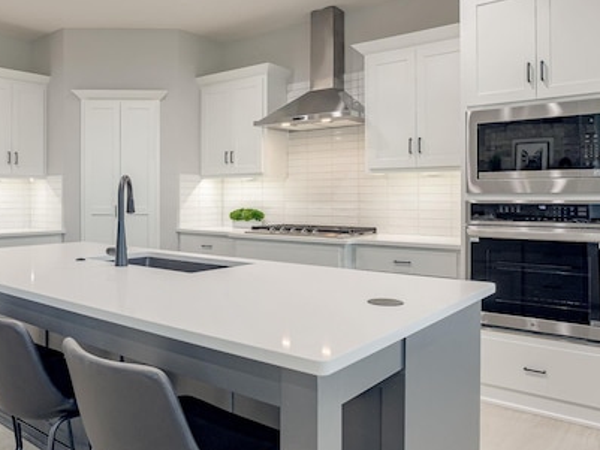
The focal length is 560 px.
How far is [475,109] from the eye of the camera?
3418mm

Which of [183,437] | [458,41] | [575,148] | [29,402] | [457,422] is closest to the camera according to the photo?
[183,437]

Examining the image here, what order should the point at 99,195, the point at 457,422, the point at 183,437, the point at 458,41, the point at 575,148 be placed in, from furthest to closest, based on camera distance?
the point at 99,195
the point at 458,41
the point at 575,148
the point at 457,422
the point at 183,437

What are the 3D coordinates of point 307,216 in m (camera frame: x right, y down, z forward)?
(0.06, -0.08, 5.01)

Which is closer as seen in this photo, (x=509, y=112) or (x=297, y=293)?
(x=297, y=293)

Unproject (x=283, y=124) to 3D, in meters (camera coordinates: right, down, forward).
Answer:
(-0.14, -0.82, 4.55)

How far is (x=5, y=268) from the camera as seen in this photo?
7.32ft

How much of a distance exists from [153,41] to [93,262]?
3.16 m

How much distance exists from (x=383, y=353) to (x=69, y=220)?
419 centimetres

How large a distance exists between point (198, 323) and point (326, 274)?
95 centimetres

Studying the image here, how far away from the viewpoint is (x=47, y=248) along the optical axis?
117 inches

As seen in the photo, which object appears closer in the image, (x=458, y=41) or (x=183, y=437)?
(x=183, y=437)

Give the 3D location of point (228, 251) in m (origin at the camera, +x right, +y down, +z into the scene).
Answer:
(-0.62, 0.23, 4.74)

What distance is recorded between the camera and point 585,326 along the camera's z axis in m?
3.16

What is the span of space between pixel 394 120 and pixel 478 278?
1.35 m

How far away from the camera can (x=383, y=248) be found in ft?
13.0

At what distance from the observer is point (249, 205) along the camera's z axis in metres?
5.41

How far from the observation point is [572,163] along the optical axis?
315 cm

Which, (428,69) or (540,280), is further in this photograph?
(428,69)

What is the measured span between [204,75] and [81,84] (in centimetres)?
116

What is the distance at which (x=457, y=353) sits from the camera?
6.00 feet

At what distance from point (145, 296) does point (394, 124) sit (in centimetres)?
288

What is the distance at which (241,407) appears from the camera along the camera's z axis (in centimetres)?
183
